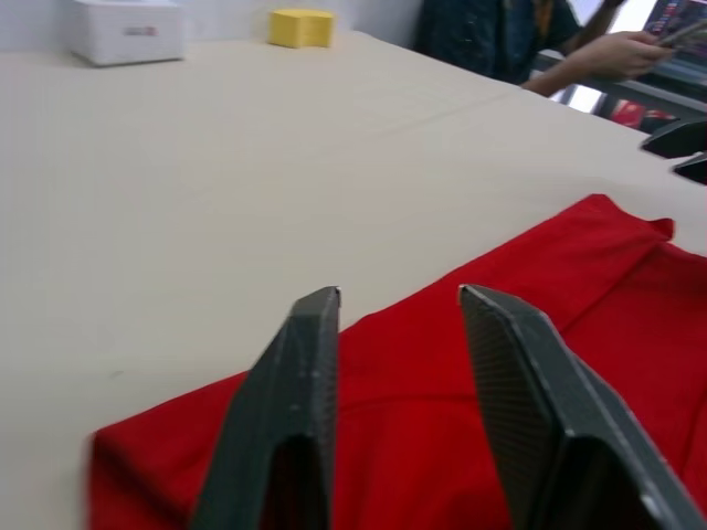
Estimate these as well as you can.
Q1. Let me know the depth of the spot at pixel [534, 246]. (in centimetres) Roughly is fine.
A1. ~33 cm.

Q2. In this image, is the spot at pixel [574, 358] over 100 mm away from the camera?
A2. No.

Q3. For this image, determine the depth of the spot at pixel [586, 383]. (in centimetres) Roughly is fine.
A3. ~6 cm.

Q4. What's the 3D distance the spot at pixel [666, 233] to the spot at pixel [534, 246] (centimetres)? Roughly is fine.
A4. ~15 cm.

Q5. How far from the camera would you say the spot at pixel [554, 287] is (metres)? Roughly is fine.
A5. ~0.29 m.

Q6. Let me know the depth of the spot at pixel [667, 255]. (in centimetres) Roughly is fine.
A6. ~35 cm.

